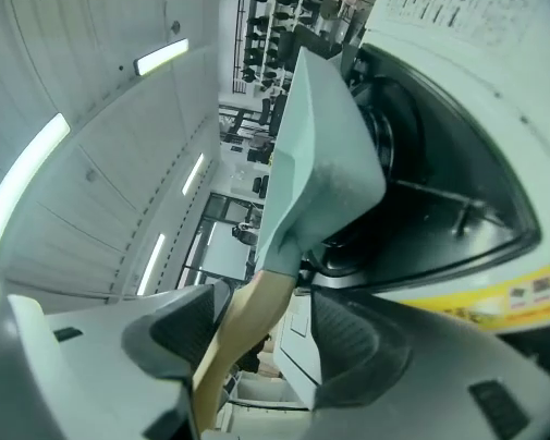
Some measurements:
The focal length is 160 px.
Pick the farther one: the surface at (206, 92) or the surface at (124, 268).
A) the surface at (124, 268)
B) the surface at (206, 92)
B) the surface at (206, 92)
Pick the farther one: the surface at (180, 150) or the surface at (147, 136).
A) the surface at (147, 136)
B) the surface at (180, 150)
B) the surface at (180, 150)
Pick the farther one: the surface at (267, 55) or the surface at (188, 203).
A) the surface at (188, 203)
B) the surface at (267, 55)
A) the surface at (188, 203)
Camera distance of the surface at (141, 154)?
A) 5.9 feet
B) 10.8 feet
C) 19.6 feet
A) 5.9 feet
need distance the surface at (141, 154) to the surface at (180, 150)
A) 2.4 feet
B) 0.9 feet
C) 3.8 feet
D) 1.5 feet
C) 3.8 feet
